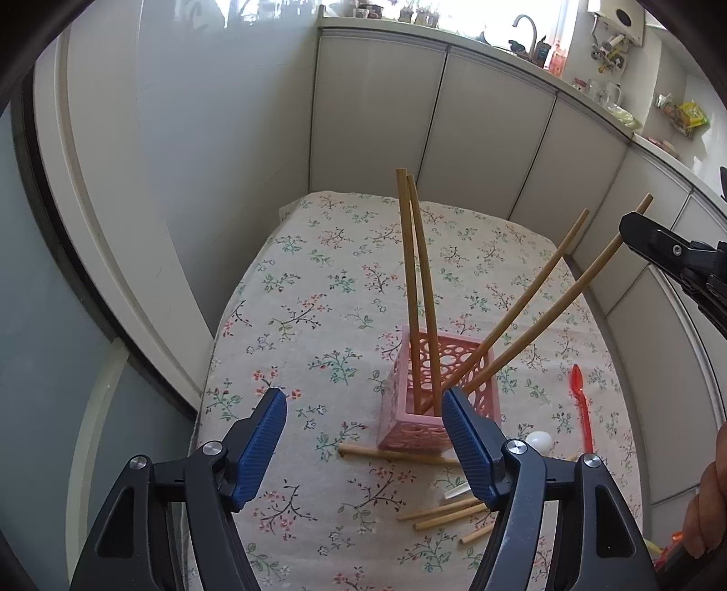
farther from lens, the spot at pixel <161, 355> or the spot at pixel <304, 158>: The spot at pixel <304, 158>
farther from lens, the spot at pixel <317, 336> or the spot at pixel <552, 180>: The spot at pixel <552, 180>
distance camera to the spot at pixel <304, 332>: 12.7 in
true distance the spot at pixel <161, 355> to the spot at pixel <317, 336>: 7.1 in
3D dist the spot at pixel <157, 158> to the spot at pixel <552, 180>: 47.0 in
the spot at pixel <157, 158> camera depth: 9.2 in
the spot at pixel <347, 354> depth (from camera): 12.3 in
